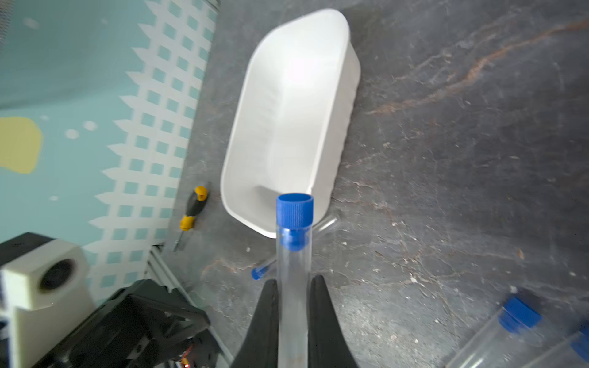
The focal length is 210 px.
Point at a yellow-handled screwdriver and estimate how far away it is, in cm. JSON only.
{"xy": [197, 201], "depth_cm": 44.3}
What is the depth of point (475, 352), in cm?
16.0
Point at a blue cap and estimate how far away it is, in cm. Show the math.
Pixel: (518, 316)
Endpoints: (508, 331), (527, 305)
Span in the image = √((527 - 508)² + (331 - 305)²) = 32 px
Real span ≈ 2.2 cm
Distance = focal length · real span / span in the image = 210 · 2.2 / 32 = 14.4 cm
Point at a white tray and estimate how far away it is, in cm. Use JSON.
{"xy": [291, 123], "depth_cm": 32.4}
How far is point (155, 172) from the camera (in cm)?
60.6
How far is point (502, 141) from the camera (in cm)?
17.0
